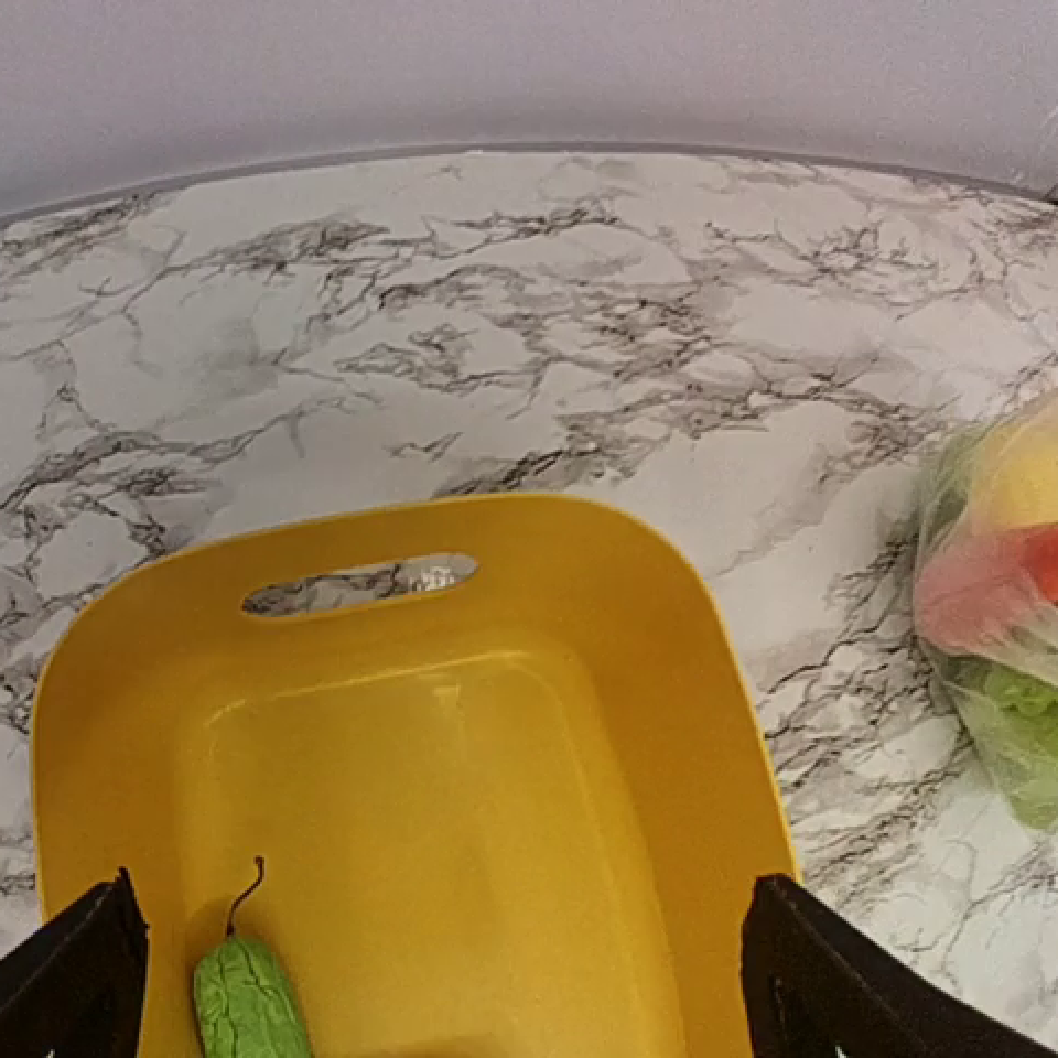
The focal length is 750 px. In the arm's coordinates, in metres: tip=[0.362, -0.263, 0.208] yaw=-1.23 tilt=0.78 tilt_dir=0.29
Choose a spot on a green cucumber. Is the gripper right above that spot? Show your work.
Green cucumber: pixel (247, 1008)
Spot straight below the gripper: (419, 845)
Error right in the image ≈ -0.064 m
Error up in the image ≈ -0.062 m
Image right, in the arm's axes = (cos(yaw), sin(yaw)) = (cos(-1.23), sin(-1.23)) = (0.334, -0.942)
Image up, in the arm's axes = (-sin(yaw), cos(yaw)) = (0.942, 0.334)
Move = error right * image right + error up * image up = -0.064 * (0.334, -0.942) + (-0.062) * (0.942, 0.334) = (-0.080, 0.040) m
New position = tip + move = (0.362, -0.263) + (-0.080, 0.040) = (0.282, -0.223) m
Length of the move = sqrt((-0.080)^2 + 0.040^2) = 0.089 m
Lined up (within 0.02 m)? 0.089 >= 0.02, so no
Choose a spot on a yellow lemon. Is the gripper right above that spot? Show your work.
Yellow lemon: pixel (1054, 472)
Spot straight below the gripper: (419, 845)
Error right in the image ≈ 0.250 m
Error up in the image ≈ 0.119 m
Image right, in the arm's axes = (cos(yaw), sin(yaw)) = (cos(-1.23), sin(-1.23)) = (0.334, -0.942)
Image up, in the arm's axes = (-sin(yaw), cos(yaw)) = (0.942, 0.334)
Move = error right * image right + error up * image up = 0.250 * (0.334, -0.942) + 0.119 * (0.942, 0.334) = (0.196, -0.196) m
New position = tip + move = (0.362, -0.263) + (0.196, -0.196) = (0.558, -0.459) m
Length of the move = sqrt(0.196^2 + (-0.196)^2) = 0.277 m
Lined up (within 0.02 m)? 0.277 >= 0.02, so no
